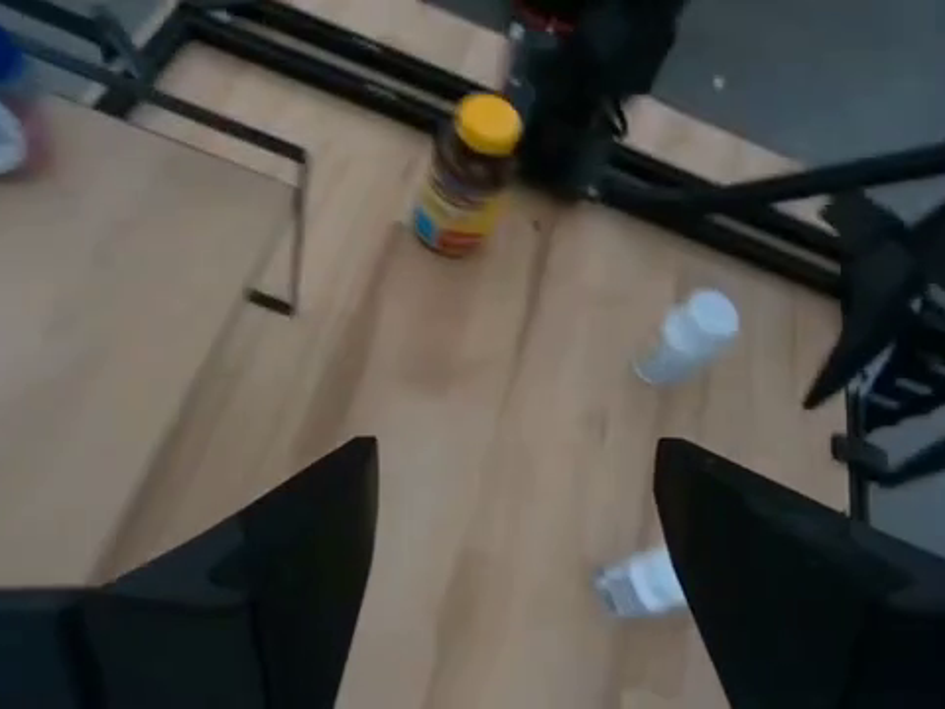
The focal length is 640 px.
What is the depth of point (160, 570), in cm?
6.2
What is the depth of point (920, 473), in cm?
30.2
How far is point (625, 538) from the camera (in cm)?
50.8
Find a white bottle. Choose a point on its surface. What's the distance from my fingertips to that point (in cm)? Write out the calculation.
Where the fingertips would meet: at (526, 472), depth ≈ 11.0 cm
White bottle: at (701, 323), depth ≈ 50.1 cm
Forward = object depth - fingertip depth = 50.1 - 11.0 = 39.1 cm
Right of the fingertips ≈ 17.5 cm
Down from the fingertips ≈ -4.8 cm
Straight-line distance = √(forward² + right² + down²) = √(39.1² + 17.5² + (-4.8)²) = 43.1 cm
